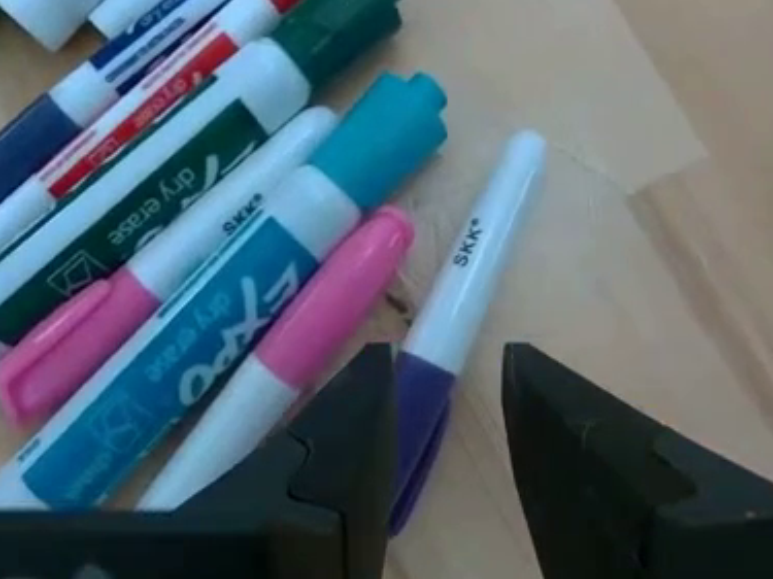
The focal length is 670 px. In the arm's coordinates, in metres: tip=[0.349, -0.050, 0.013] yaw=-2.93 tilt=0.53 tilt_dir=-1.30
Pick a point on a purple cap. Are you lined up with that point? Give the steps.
Purple cap: at (423, 417)
Going straight down, the gripper lands at: (444, 363)
Offset right in the image ≈ -0.004 m
Offset up in the image ≈ -0.009 m
Image right, in the arm's axes = (cos(yaw), sin(yaw)) = (cos(-2.93), sin(-2.93)) = (-0.978, -0.210)
Image up, in the arm's axes = (-sin(yaw), cos(yaw)) = (0.210, -0.978)
Move = offset right × image right + offset up × image up = -0.004 × (-0.978, -0.210) + (-0.009) × (0.210, -0.978) = (0.002, 0.010) m
Target = tip + move = (0.349, -0.050) + (0.002, 0.010) = (0.351, -0.040) m
Distance to move = √(0.002² + 0.010²) = 0.010 m
Lined up (within 0.02 m)? 0.010 < 0.02, so yes
